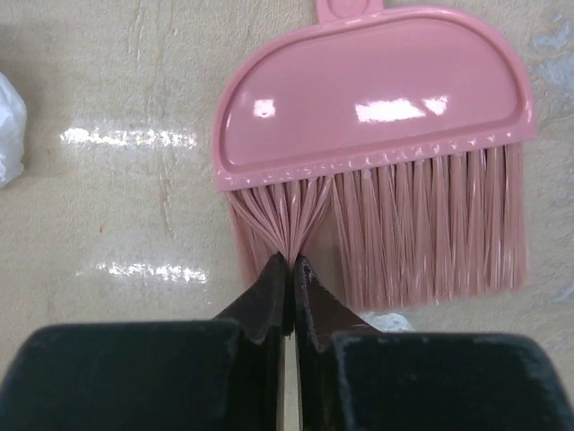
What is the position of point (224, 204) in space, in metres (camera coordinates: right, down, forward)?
(-0.029, -0.007, 0.150)

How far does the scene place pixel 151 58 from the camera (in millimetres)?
138

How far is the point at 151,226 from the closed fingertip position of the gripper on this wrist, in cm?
6.3

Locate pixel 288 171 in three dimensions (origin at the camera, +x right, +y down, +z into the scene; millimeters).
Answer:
(-2, -19, 138)

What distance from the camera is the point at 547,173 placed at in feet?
0.46

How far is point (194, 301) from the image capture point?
16.1 centimetres

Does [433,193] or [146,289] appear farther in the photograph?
[146,289]

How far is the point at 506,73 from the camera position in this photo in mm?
127

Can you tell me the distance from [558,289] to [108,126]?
203 millimetres

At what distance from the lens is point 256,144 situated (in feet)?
0.46

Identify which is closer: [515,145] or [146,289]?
[515,145]

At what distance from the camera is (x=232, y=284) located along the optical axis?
0.16 m

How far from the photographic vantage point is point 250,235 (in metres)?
0.15

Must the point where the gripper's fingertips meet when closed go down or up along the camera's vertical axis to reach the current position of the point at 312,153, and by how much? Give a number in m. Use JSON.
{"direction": "up", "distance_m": 0.044}

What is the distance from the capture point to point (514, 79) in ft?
0.42

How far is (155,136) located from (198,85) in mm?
28

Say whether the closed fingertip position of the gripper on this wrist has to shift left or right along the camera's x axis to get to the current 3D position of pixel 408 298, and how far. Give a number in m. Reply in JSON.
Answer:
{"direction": "right", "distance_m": 0.050}

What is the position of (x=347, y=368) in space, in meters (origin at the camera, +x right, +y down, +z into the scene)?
(0.005, 0.014, 0.033)

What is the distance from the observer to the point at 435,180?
0.14m

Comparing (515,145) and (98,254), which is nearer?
(515,145)

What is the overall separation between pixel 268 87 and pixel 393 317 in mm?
110

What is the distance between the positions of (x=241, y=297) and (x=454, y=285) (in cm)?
9.6

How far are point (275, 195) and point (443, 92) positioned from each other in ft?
0.24

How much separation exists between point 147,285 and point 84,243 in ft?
0.11

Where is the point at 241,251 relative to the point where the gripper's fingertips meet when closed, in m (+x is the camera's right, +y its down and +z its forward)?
(-0.021, -0.005, 0.001)
